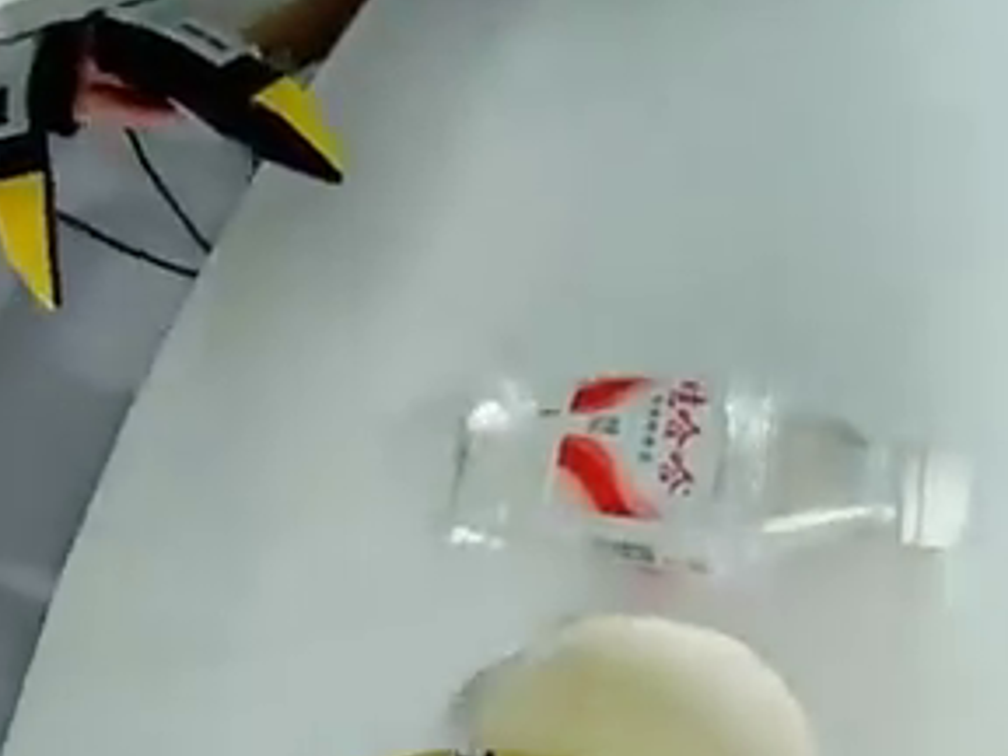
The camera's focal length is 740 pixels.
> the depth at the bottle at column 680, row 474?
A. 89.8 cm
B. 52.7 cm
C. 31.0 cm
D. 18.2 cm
D.
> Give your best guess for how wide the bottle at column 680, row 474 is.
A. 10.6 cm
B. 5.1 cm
B.
